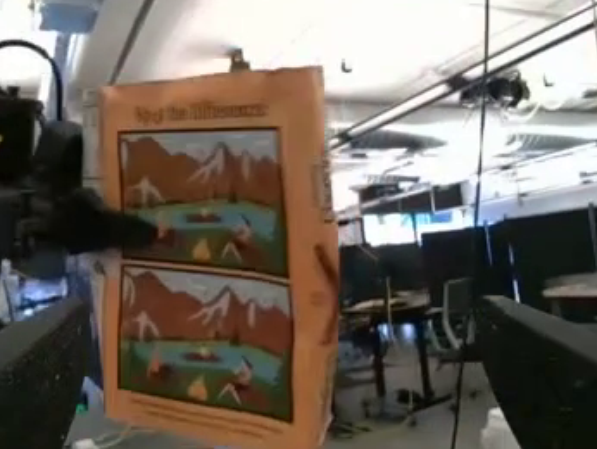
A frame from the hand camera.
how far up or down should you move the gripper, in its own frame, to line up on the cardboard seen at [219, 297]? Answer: 15.9 cm down
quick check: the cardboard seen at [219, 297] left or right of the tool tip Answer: left
